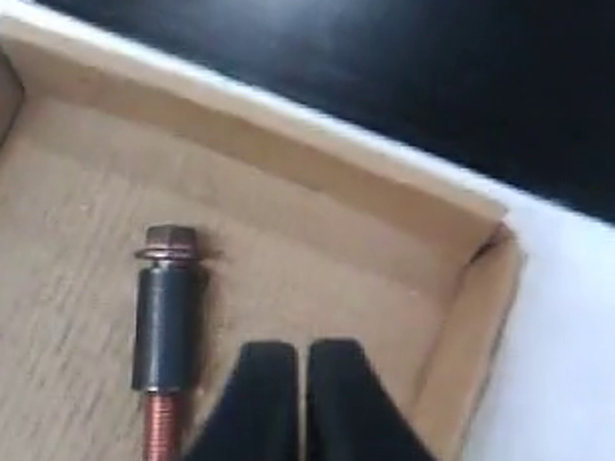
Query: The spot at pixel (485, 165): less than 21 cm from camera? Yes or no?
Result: No
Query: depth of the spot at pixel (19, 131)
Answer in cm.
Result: It's about 31.7 cm away.
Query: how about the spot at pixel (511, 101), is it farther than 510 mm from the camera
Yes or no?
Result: No
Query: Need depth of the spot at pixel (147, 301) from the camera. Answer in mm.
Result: Approximately 296 mm.
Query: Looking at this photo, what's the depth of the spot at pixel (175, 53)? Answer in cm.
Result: It's about 32.7 cm away.
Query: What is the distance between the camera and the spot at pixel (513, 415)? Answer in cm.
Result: It's roughly 30.7 cm from the lens.
